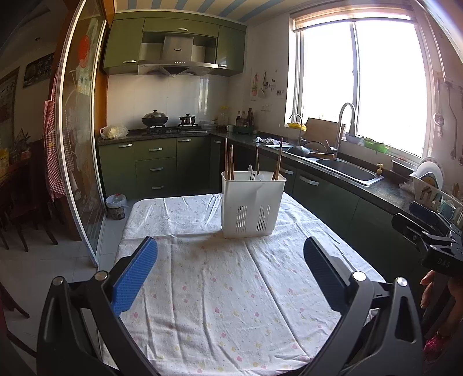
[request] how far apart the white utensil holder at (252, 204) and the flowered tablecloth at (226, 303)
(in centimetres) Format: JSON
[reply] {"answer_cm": 22.2}
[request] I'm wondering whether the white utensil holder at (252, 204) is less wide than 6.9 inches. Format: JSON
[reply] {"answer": true}
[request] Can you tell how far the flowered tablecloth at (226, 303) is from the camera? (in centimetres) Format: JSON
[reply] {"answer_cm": 26.6}
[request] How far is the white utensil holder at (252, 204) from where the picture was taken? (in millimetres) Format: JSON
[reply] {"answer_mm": 401}
